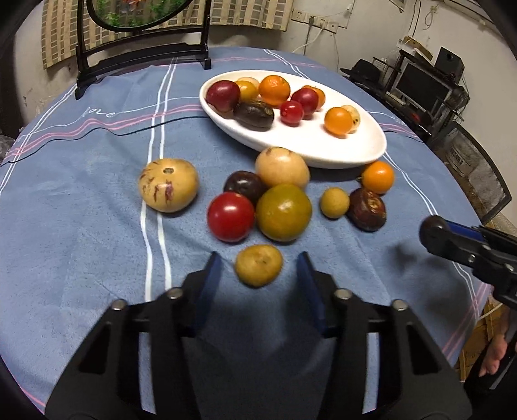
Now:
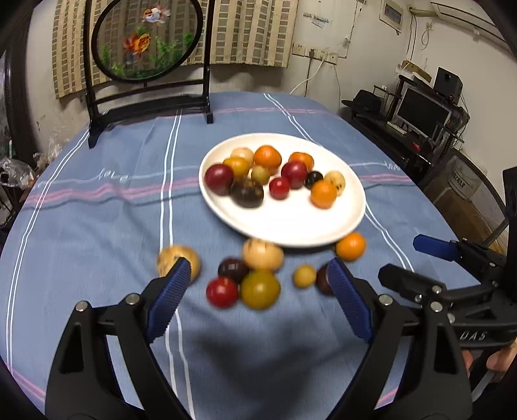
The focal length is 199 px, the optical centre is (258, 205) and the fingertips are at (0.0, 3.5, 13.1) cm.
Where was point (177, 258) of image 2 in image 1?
[168, 170]
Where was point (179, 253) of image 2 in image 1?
[171, 167]
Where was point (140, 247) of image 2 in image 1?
[121, 170]
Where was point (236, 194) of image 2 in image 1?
[241, 116]
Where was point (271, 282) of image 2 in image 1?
[301, 199]
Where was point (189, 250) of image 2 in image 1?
[185, 162]
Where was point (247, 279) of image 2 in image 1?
[267, 196]
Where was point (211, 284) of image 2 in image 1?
[215, 202]
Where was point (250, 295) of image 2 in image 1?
[274, 215]
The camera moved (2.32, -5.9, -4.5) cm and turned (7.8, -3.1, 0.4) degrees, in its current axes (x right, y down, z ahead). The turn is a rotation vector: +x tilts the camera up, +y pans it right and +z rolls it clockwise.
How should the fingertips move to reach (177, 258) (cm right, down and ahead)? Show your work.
Same point in image 1: (168, 170)
Lens distortion: too large to triangulate
Depth by eye ≈ 18.0 cm
Right of the camera ≈ -8.0 cm
Down from the camera ≈ 5.3 cm
From the fingertips = (right, down, depth) - fingertips = (-8.0, 5.3, 18.0) - (0.0, 3.5, 13.1) = (-8.0, 1.8, 4.9) cm
Is that point where the fingertips would close? no
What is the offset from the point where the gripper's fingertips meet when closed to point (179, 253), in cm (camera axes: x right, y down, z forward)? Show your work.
Same point in image 1: (171, 167)
Lens distortion: too large to triangulate
Depth by eye ≈ 18.3 cm
Right of the camera ≈ -7.9 cm
Down from the camera ≈ 4.8 cm
From the fingertips = (right, down, depth) - fingertips = (-7.9, 4.8, 18.3) - (0.0, 3.5, 13.1) = (-7.9, 1.3, 5.2) cm
Is that point where the fingertips would close? no
